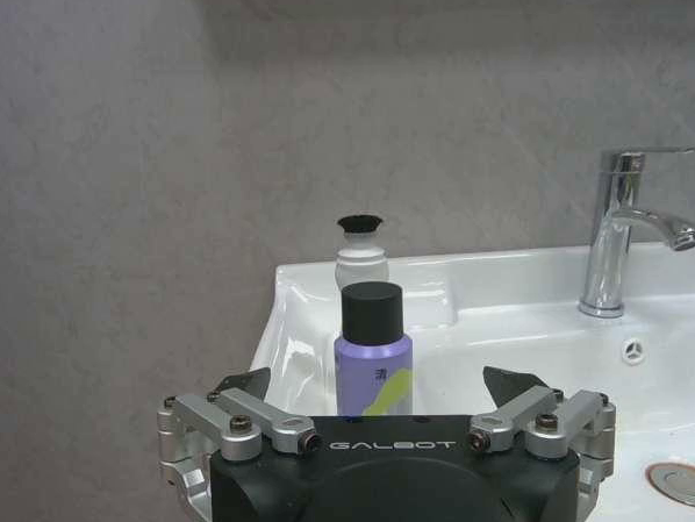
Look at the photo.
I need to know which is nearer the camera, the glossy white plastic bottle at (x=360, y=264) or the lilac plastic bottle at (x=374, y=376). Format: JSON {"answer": "lilac plastic bottle"}
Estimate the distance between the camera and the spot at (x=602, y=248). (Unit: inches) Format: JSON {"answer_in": 20.4}
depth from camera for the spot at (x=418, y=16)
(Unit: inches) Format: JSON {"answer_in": 20.9}
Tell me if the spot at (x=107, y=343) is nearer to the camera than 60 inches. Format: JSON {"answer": true}
